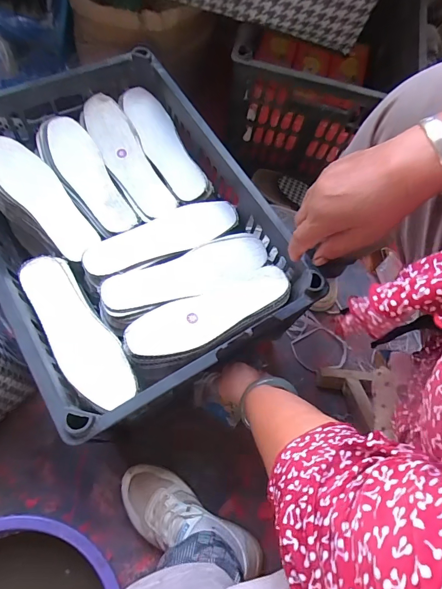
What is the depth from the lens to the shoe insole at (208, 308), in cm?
45.2
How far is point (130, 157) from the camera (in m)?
0.538
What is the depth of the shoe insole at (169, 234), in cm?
51.6
